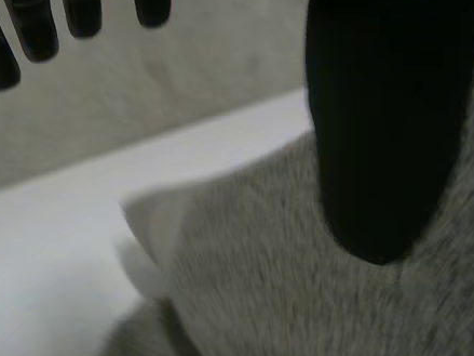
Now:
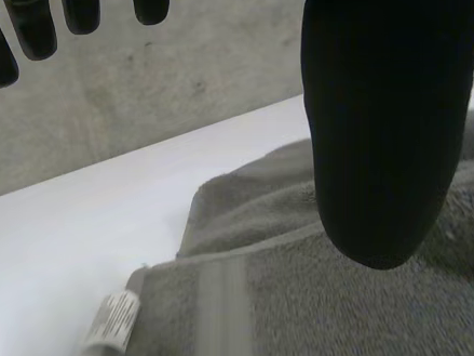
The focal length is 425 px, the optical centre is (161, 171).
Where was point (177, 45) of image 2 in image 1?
[235, 18]
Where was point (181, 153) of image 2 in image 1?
[242, 127]
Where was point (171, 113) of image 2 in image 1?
[226, 88]
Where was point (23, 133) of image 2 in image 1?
[82, 106]
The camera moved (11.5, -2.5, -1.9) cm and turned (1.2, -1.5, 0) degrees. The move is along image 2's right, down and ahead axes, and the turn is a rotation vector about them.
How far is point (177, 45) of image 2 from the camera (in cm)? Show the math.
Match in image 1: (235, 18)
Lens distortion: small
Corrected for the turn = (235, 18) rotated by (-1.2, 1.5, 0) degrees = (246, 27)
Shift in x = 246 - 177 = 69 px
Pixels from centre = 246 - 161 = 85 px
Depth = (focal length · move right - pixels from centre · move ahead) / shift = (425 · 11.5 - 85 · (-1.9)) / 69 = (4887.5 - (-161.5)) / 69 = 5049 / 69 = 73.2 cm
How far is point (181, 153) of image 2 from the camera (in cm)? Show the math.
Match in image 1: (242, 127)
Lens distortion: small
Corrected for the turn = (242, 127) rotated by (-1.2, 1.5, 0) degrees = (253, 136)
Shift in x = 253 - 181 = 72 px
Pixels from centre = 253 - 161 = 92 px
Depth = (focal length · move right - pixels from centre · move ahead) / shift = (425 · 11.5 - 92 · (-1.9)) / 72 = (4887.5 - (-174.8)) / 72 = 5062.3 / 72 = 70.3 cm
